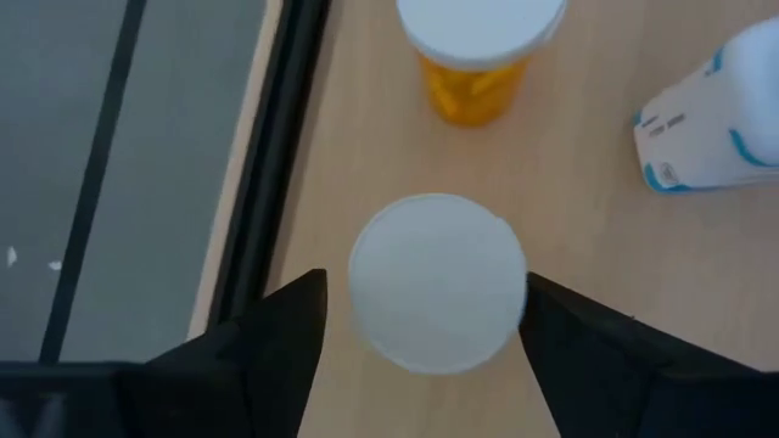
the white cap at (x=436, y=262) separation from fingertips = 2.0 cm
jaw tip to the white bottle at (x=707, y=125) distance = 9.2 cm
